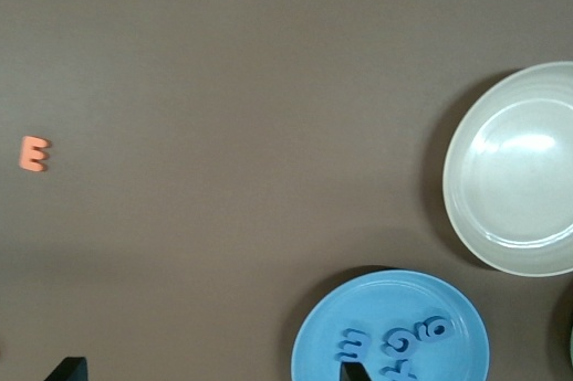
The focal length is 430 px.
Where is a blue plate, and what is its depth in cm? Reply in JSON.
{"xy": [400, 323], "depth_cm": 43.8}
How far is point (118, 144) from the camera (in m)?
0.410
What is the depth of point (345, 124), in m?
0.407
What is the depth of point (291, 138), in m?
0.409
